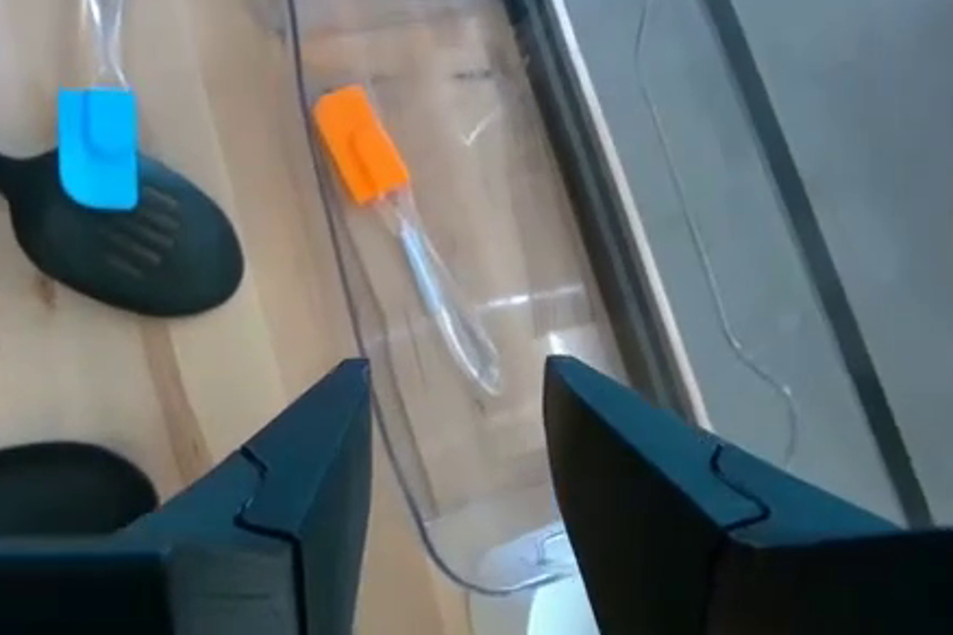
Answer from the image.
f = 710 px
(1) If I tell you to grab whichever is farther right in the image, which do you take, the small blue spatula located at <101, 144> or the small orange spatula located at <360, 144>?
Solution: The small orange spatula
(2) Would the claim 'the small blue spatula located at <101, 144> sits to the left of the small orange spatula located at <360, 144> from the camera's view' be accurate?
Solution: Yes
